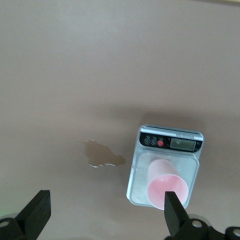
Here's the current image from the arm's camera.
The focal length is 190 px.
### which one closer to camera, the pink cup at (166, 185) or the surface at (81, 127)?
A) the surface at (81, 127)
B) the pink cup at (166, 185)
B) the pink cup at (166, 185)

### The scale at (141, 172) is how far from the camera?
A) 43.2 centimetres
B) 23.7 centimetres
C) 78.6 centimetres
A) 43.2 centimetres

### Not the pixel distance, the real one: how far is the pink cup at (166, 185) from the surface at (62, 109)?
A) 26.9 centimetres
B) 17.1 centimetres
A) 26.9 centimetres

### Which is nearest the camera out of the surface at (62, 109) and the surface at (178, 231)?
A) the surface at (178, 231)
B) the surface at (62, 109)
A) the surface at (178, 231)

